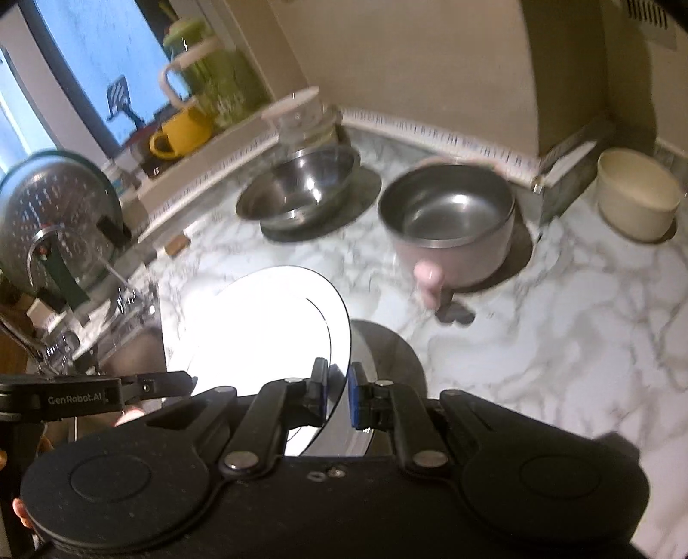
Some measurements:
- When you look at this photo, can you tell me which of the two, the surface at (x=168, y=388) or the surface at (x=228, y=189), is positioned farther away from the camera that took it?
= surface at (x=228, y=189)
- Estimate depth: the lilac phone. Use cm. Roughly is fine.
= Not in this picture
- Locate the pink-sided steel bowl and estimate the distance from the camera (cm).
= (x=452, y=219), 31 centimetres
